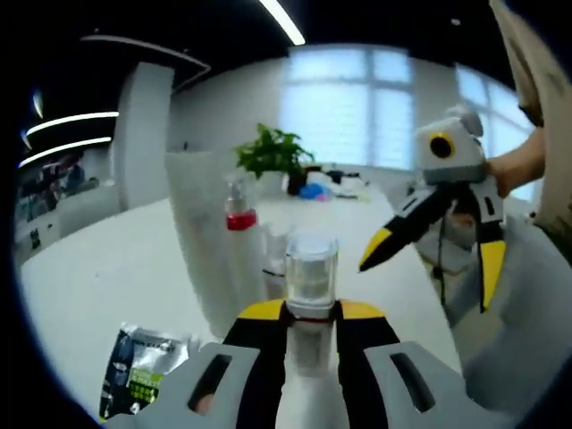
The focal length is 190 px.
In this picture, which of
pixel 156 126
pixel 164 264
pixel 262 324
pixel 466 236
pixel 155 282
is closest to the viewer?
pixel 262 324

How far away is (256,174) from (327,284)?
816 mm

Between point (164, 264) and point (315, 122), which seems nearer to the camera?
point (164, 264)

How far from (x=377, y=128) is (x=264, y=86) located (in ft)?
5.241

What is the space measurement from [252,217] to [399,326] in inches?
8.48

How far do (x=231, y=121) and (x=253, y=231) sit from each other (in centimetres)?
275.5

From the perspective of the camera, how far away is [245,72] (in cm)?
206.6

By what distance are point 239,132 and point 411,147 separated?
7.376ft

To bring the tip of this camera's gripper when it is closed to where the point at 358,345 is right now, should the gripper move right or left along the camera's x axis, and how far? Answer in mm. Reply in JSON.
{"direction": "right", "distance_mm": 24}

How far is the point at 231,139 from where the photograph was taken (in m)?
2.383

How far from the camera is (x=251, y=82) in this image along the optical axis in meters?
2.092

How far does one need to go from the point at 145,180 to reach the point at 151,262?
8.089ft

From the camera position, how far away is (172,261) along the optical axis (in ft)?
1.005

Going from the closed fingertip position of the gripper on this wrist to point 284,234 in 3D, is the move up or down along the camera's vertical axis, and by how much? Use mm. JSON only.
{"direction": "up", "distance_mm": 38}

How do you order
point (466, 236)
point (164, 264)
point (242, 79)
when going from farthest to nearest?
1. point (242, 79)
2. point (466, 236)
3. point (164, 264)

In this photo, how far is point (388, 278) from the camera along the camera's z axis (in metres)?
0.292

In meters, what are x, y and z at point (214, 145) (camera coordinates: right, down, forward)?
(-1.335, -1.121, 2.462)

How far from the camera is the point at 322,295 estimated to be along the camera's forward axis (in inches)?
3.61

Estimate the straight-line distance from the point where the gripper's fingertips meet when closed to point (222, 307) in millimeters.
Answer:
70

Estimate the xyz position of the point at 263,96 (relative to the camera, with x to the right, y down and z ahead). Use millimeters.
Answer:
(-550, -1653, 2121)

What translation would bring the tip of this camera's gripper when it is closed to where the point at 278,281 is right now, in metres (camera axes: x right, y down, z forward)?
(-0.020, 0.004, 0.037)

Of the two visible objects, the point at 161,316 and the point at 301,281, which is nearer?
the point at 301,281

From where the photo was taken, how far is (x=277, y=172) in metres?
0.887

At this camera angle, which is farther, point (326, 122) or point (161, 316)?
point (326, 122)

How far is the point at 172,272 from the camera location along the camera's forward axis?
0.274 metres

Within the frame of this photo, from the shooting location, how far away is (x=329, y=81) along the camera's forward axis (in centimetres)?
188.3

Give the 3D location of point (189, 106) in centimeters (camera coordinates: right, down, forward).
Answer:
(-196.6, -194.9, 239.3)
